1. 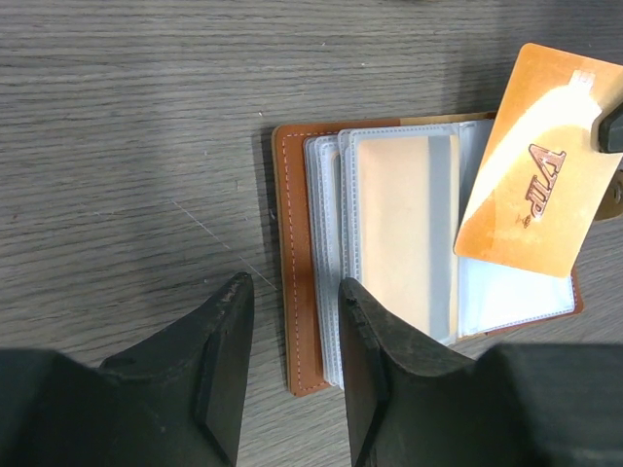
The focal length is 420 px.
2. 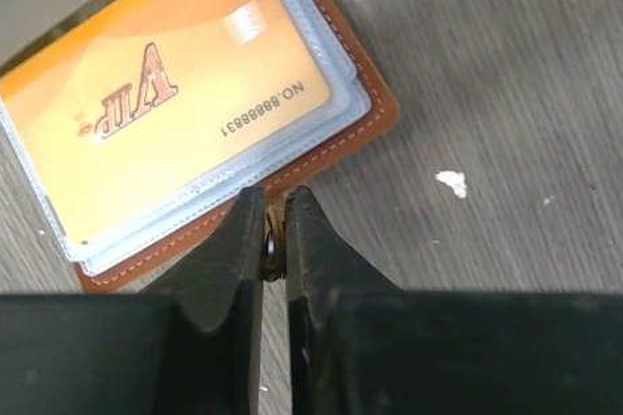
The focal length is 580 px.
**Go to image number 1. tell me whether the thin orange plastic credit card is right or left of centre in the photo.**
Right.

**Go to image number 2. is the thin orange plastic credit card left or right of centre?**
Left.

